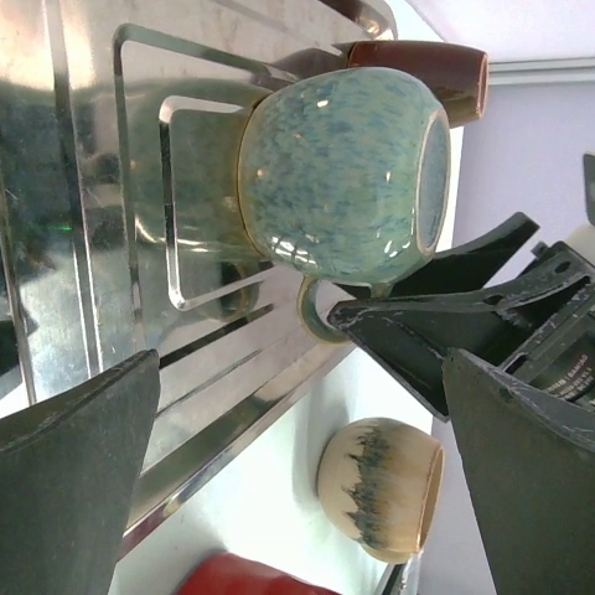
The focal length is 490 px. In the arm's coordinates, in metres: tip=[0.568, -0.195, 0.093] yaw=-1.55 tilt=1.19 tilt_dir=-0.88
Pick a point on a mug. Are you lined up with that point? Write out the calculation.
Mug: pixel (345, 155)
Going straight down, the gripper lands at: (117, 317)
Error right in the picture: about 0.073 m
Error up in the picture: about 0.058 m
Picture right, in the arm's axes = (cos(yaw), sin(yaw)) = (cos(-1.55), sin(-1.55)) = (0.021, -1.000)
Picture up, in the arm's axes = (-sin(yaw), cos(yaw)) = (1.000, 0.021)
Move = error right * picture right + error up * picture up = 0.073 * (0.021, -1.000) + 0.058 * (1.000, 0.021) = (0.060, -0.072) m
New position = tip + move = (0.568, -0.195) + (0.060, -0.072) = (0.628, -0.267) m
Distance to move = sqrt(0.060^2 + (-0.072)^2) = 0.094 m
Lined up (within 0.02 m)? 0.094 >= 0.02, so no
